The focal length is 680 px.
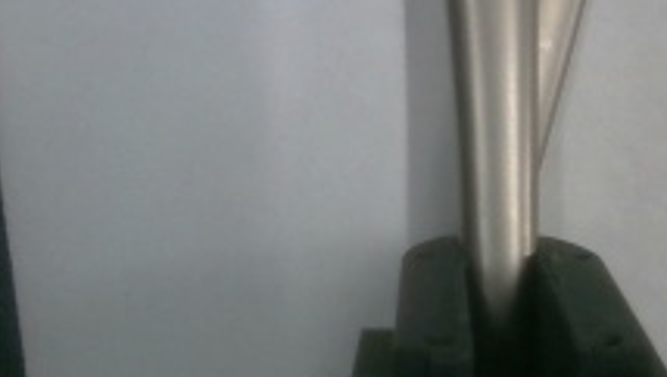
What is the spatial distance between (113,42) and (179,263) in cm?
3.6

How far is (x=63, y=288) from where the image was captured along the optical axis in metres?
0.118

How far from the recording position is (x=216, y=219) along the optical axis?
0.382 ft

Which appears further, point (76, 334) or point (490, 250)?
point (76, 334)

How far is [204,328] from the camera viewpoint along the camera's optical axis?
0.118m

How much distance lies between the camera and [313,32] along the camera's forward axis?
113 mm

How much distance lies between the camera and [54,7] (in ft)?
0.372

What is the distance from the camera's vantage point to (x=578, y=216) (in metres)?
0.115

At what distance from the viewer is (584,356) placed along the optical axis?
6.9 centimetres

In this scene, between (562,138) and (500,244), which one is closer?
(500,244)

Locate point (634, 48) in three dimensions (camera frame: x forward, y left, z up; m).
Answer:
(0.112, -0.051, 0.024)

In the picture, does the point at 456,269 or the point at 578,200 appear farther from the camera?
the point at 578,200

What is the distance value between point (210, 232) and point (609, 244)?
0.069 meters

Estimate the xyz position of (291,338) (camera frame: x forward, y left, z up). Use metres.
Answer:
(0.118, 0.007, -0.026)

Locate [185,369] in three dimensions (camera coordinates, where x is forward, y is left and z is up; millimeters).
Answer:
(119, 25, -31)

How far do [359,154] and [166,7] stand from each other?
1.47 inches

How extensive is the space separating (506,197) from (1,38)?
81 millimetres

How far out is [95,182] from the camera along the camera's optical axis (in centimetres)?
11.6

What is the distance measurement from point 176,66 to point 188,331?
1.73 inches

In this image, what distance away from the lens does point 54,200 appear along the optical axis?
11.7cm
